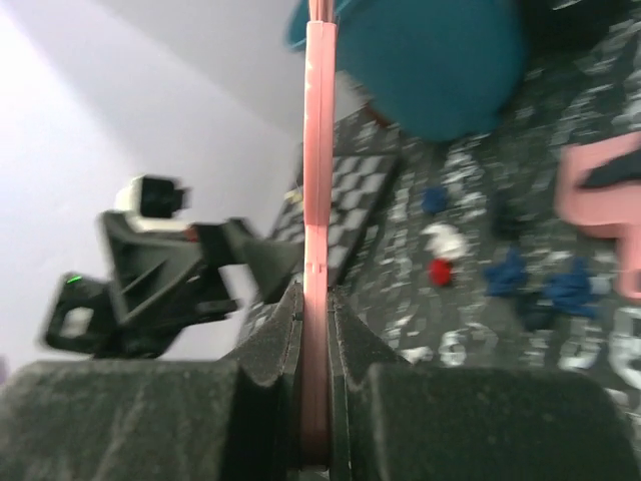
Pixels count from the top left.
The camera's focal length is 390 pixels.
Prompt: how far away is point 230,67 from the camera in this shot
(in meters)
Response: 0.888 m or so.

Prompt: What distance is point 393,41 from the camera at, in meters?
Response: Depth: 0.440 m.

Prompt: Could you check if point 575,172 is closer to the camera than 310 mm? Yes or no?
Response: No.

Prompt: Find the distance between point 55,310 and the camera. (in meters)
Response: 0.337 m, roughly.

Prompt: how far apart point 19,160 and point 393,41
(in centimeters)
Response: roughly 68.4 cm

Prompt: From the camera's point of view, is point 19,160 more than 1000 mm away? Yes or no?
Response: No.

